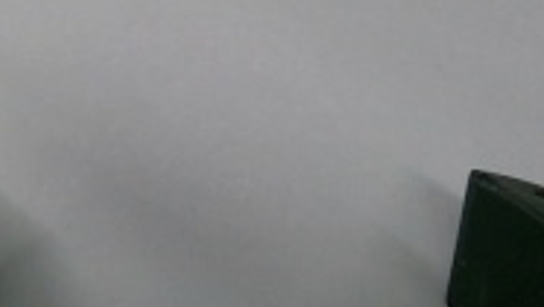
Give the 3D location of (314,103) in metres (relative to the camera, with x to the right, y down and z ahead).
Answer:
(0.007, -0.009, 0.124)

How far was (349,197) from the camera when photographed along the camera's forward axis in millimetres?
115

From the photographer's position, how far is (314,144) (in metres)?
0.119

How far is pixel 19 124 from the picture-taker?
11.1 centimetres

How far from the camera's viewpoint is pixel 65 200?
10.6 centimetres

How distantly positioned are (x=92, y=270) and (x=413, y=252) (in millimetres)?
53

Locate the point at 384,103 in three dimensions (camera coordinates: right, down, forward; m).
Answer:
(0.020, -0.009, 0.126)

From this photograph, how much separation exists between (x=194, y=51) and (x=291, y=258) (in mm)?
45

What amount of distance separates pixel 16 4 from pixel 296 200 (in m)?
0.070

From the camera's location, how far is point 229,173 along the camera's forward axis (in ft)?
0.373

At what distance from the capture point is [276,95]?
0.123 meters

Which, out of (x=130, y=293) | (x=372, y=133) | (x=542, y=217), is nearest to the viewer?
(x=542, y=217)

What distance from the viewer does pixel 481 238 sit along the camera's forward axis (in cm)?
8.8

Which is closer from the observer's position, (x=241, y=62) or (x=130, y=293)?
(x=130, y=293)

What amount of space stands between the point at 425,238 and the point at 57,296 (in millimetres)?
62

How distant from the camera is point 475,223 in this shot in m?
0.088

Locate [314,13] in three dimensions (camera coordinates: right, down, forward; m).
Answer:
(0.008, -0.029, 0.135)

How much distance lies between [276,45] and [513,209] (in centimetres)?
6.2

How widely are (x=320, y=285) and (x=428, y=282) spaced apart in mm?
18

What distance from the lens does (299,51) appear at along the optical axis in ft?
0.425

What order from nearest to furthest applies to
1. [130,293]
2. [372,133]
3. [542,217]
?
[542,217], [130,293], [372,133]

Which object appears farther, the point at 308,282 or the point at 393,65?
the point at 393,65
